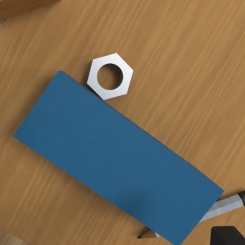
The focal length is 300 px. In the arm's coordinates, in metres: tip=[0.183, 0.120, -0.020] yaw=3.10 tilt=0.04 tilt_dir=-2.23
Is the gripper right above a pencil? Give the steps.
Pencil: at (216, 209)
Going straight down, the gripper lands at: (84, 182)
Gap right in the image ≈ 0.092 m
Gap up in the image ≈ -0.035 m
Image right, in the arm's axes = (cos(yaw), sin(yaw)) = (cos(3.10), sin(3.10)) = (-0.999, 0.042)
Image up, in the arm's axes = (-sin(yaw), cos(yaw)) = (-0.042, -0.999)
Move = gap right * image right + gap up * image up = 0.092 * (-0.999, 0.042) + (-0.035) * (-0.042, -0.999) = (-0.090, 0.039) m
New position = tip + move = (0.183, 0.120) + (-0.090, 0.039) = (0.093, 0.159) m
Length of the move = sqrt((-0.090)^2 + 0.039^2) = 0.098 m
Lined up (within 0.02 m)? 0.098 >= 0.02, so no
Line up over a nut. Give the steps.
Nut: at (123, 76)
Going straight down, the gripper lands at: (84, 182)
Gap right in the image ≈ 0.026 m
Gap up in the image ≈ 0.057 m
Image right, in the arm's axes = (cos(yaw), sin(yaw)) = (cos(3.10), sin(3.10)) = (-0.999, 0.042)
Image up, in the arm's axes = (-sin(yaw), cos(yaw)) = (-0.042, -0.999)
Move = gap right * image right + gap up * image up = 0.026 * (-0.999, 0.042) + 0.057 * (-0.042, -0.999) = (-0.028, -0.056) m
New position = tip + move = (0.183, 0.120) + (-0.028, -0.056) = (0.155, 0.064) m
Length of the move = sqrt((-0.028)^2 + (-0.056)^2) = 0.063 m
Lined up before moving (within 0.02 m)? 0.063 >= 0.02, so no
